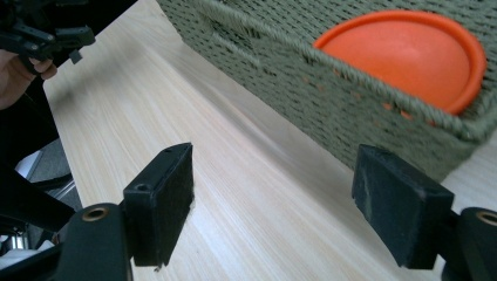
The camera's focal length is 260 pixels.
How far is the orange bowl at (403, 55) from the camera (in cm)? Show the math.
Actual span ≈ 13.2 cm
Opposite edges: (353, 19), (481, 82)
Span in pixels = √((481 − 353)² + (82 − 19)²) = 143 px
Distance = focal length × actual span / span in pixels = 260 × 13.2 / 143 = 24.0 cm
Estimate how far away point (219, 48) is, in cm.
27.4
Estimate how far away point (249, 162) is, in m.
0.265
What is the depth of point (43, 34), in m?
0.325
